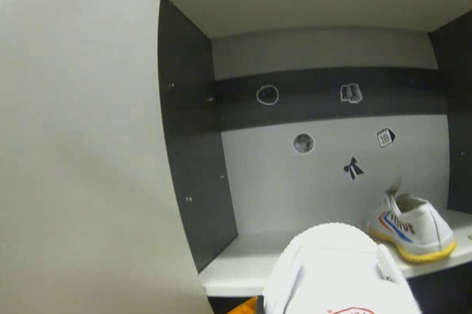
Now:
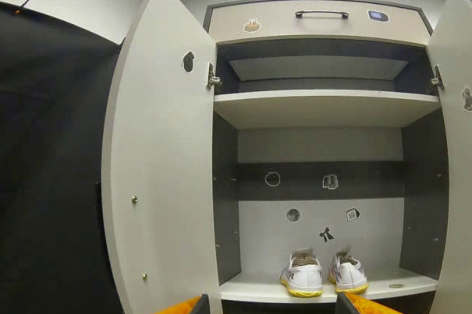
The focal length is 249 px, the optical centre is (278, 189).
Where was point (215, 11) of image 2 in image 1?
out of view
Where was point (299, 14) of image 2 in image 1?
out of view
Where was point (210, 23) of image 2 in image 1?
out of view
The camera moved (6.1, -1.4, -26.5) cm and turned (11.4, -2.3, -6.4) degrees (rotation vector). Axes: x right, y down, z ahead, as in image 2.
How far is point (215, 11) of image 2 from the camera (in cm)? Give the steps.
In image 1: out of view, so can't triangulate
Depth by eye ≈ 42.7 cm
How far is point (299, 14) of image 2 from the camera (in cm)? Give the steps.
In image 1: out of view, so can't triangulate
Depth by eye ≈ 40.3 cm
